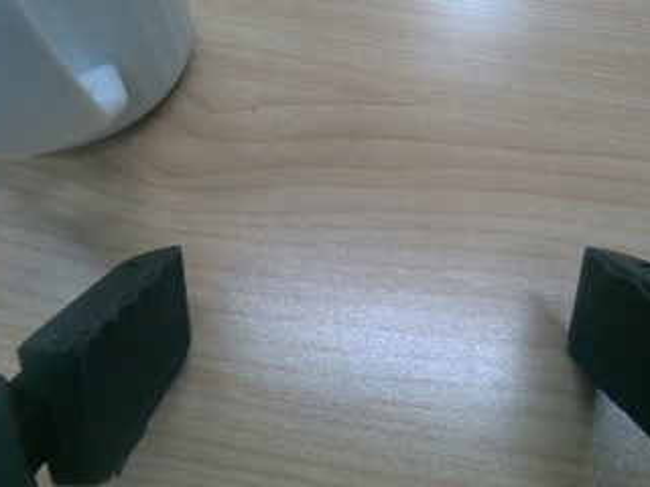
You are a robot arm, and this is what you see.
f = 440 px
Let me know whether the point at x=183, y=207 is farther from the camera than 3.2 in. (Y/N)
Y
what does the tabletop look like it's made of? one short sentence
It looks like wood or a wood-effect laminate.
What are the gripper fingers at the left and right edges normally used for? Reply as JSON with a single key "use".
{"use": "grasping and holding objects"}
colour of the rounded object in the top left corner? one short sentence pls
It's white or very light grey.
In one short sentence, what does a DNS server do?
It translates domain names into IP addresses.
